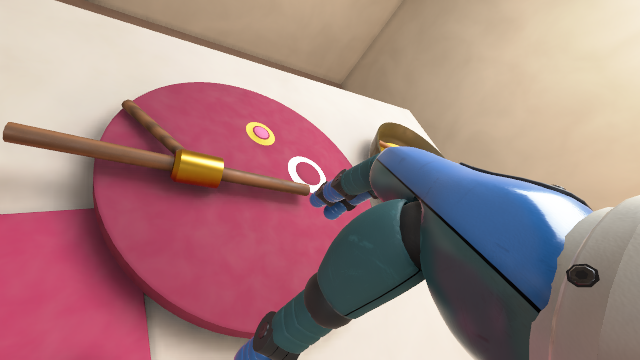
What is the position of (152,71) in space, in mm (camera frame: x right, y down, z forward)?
(-394, -256, 618)

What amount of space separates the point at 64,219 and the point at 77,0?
1.99 meters

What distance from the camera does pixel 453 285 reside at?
0.203ft

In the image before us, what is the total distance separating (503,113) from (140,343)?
2327 mm

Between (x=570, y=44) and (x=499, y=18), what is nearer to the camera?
(x=570, y=44)

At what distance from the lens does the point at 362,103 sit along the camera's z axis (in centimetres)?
123.3

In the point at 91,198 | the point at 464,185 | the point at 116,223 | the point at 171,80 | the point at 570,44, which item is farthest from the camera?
the point at 570,44

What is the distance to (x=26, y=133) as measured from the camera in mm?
323

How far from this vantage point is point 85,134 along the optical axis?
1.473 ft

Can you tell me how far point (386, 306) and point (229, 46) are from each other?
91.45 inches

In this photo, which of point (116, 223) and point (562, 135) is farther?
point (562, 135)

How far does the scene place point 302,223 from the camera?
0.54m

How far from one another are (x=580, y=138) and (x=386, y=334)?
6.238 ft

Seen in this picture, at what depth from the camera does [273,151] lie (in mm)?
625

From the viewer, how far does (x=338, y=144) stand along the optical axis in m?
0.90

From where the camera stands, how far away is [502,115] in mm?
1916

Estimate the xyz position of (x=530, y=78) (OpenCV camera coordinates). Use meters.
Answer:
(1.438, -0.693, 1.792)

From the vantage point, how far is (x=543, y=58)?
1.74 metres

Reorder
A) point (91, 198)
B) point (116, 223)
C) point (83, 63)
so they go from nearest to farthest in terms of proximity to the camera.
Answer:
point (116, 223)
point (91, 198)
point (83, 63)

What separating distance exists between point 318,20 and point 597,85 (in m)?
2.02

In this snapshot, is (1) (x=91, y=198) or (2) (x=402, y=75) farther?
(2) (x=402, y=75)

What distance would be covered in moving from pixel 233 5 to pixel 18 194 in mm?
2088

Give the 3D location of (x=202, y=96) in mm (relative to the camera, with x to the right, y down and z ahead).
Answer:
(-268, -190, 598)
